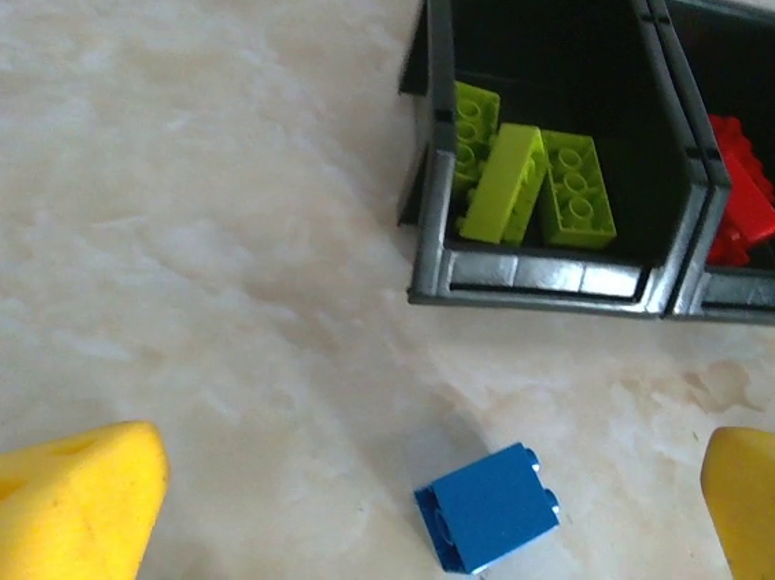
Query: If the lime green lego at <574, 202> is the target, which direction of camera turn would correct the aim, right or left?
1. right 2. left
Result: 1.
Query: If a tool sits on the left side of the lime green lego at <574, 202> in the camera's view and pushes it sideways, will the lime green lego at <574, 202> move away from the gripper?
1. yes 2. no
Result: 1.
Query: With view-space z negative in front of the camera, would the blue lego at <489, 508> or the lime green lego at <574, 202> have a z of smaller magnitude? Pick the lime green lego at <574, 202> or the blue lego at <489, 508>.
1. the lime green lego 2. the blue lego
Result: 2.
